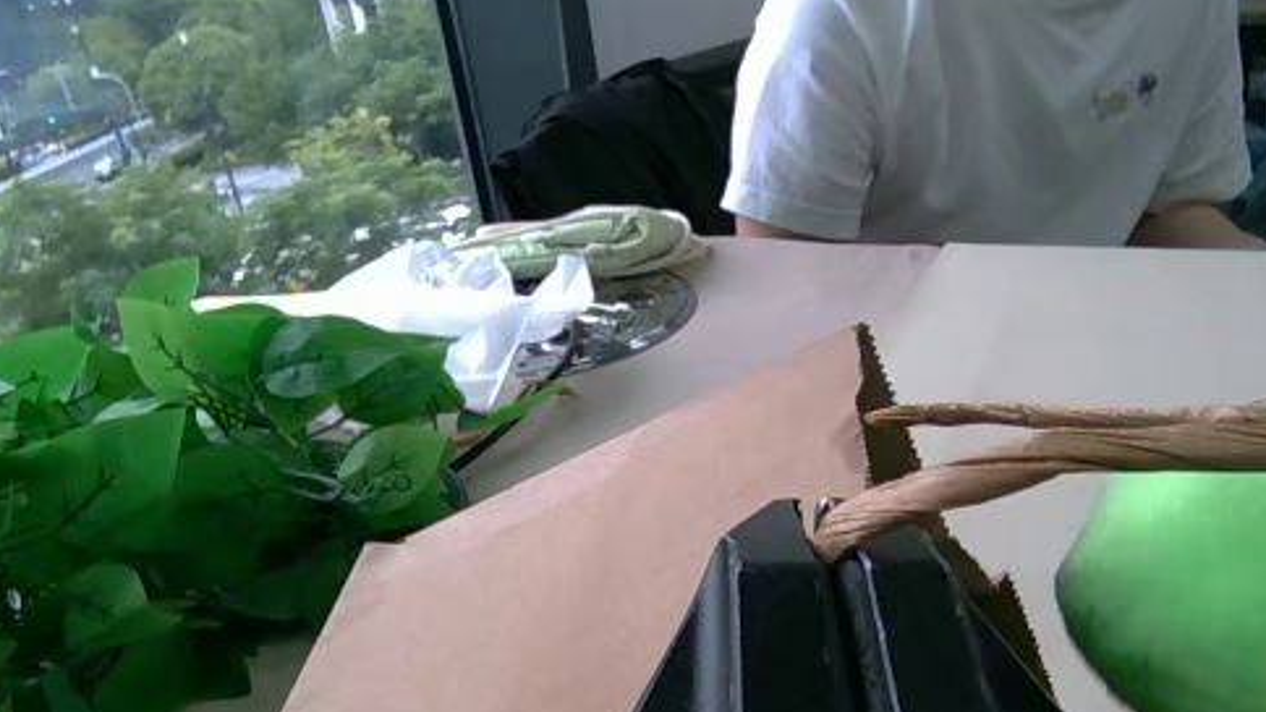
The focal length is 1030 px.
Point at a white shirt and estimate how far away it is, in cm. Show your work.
Pixel: (935, 87)
Endpoints: (751, 46), (1237, 52)
Apparent size = √((1237 - 751)² + (52 - 46)²) = 486 px
Actual size ≈ 42.7 cm
Distance = focal length × actual size / apparent size = 1030 × 42.7 / 486 = 90.5 cm
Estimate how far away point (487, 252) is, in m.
0.640
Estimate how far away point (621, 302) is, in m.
0.668
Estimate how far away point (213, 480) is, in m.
0.366
